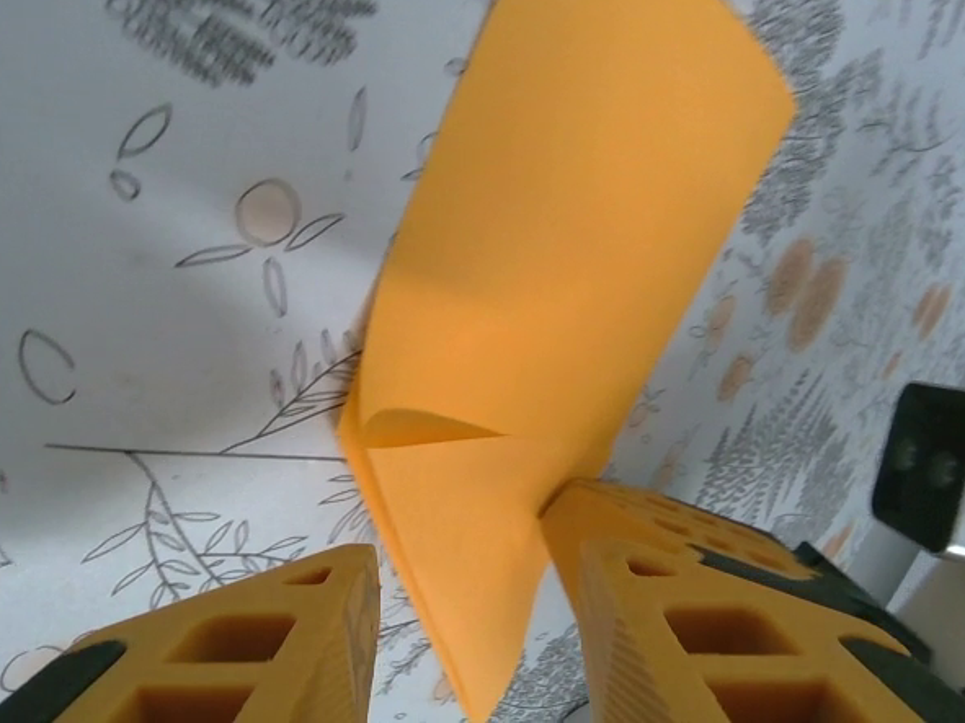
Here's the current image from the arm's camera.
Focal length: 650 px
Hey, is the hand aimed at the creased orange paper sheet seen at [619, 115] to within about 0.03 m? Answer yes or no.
no
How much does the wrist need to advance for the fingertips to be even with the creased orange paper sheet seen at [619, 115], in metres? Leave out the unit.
0.06
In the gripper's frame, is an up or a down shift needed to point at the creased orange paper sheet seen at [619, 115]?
up
